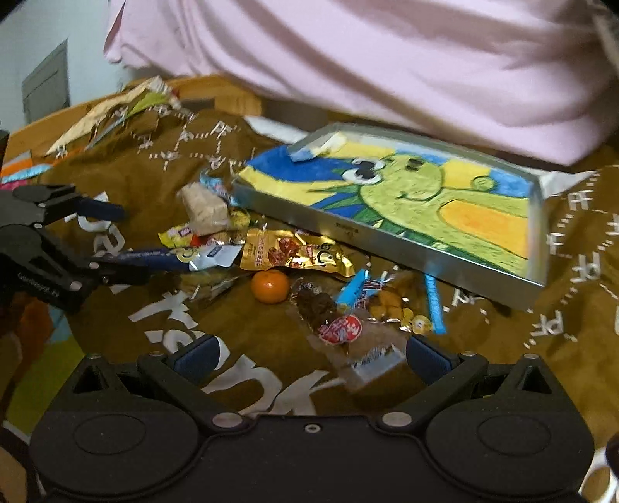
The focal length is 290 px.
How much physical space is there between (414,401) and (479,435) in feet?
0.067

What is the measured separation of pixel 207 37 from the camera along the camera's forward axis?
1.487ft

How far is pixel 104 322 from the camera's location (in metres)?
0.194

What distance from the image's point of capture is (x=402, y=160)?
40.8 cm

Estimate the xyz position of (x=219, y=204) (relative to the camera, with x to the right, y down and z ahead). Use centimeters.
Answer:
(-9.5, -6.4, 27.8)

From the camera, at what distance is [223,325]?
22.5 centimetres

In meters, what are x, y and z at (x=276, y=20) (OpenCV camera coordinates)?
(-0.062, -0.427, 0.361)

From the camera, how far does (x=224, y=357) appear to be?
0.201 m

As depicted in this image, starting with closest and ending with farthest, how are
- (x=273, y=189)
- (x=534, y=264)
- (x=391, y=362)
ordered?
(x=391, y=362) < (x=534, y=264) < (x=273, y=189)

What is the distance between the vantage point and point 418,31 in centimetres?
33.7

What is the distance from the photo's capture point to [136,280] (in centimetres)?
18.1

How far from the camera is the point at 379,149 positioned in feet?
1.445

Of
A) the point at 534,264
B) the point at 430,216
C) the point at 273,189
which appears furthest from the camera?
the point at 273,189

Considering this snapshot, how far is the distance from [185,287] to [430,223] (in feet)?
0.847

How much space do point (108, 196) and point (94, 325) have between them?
0.200m

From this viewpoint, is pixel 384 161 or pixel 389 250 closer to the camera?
pixel 389 250

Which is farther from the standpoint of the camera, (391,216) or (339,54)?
(339,54)

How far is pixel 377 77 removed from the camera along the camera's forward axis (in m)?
0.372

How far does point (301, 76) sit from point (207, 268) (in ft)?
1.271

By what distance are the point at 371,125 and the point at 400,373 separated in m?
0.430

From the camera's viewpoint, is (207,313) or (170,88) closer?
(207,313)

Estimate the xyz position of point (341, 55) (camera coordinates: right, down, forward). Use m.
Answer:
(0.045, -0.337, 0.369)

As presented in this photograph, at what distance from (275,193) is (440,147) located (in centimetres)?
26.5
